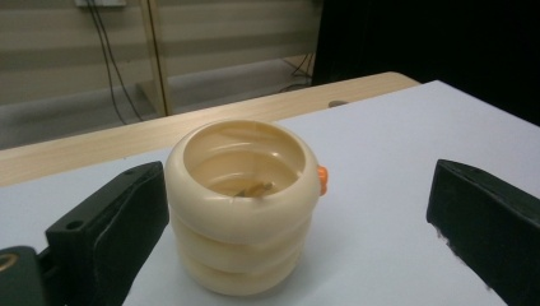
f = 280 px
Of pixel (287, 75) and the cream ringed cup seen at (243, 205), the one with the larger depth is pixel (287, 75).
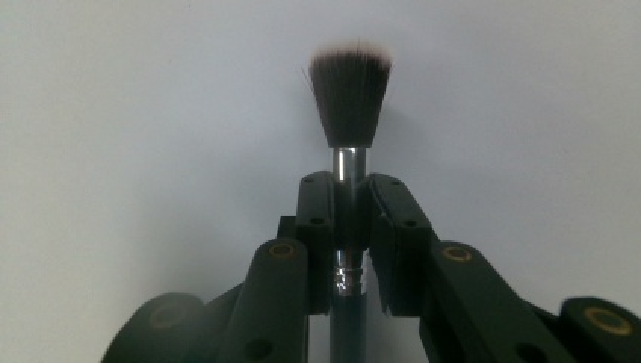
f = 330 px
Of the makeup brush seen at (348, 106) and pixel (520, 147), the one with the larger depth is pixel (520, 147).
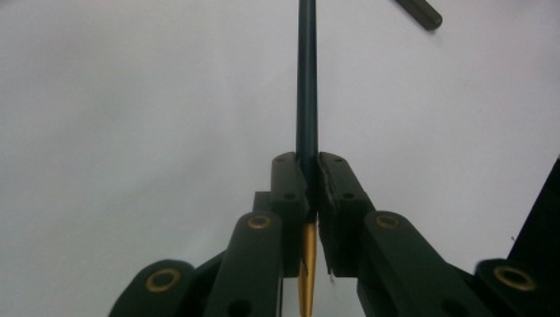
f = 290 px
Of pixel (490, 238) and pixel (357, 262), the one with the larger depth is pixel (490, 238).
